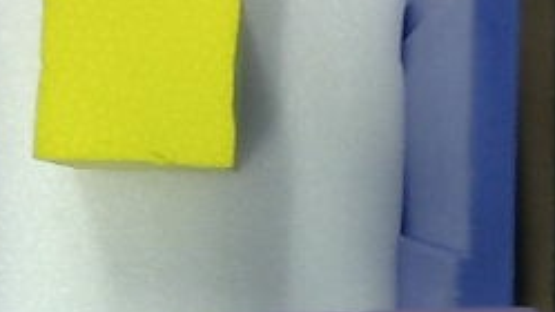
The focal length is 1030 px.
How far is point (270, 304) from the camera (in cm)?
37.4
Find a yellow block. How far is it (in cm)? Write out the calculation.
Location: (141, 41)
Edges: (44, 62), (235, 70)
Size in the image = sqrt((235 - 44)**2 + (70 - 62)**2) = 191 px
True size ~ 5.7 cm
Distance from the camera = focal length * true size / size in the image = 1030 * 5.7 / 191 = 30.7 cm
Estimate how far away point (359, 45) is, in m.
0.371
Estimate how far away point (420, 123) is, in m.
0.344
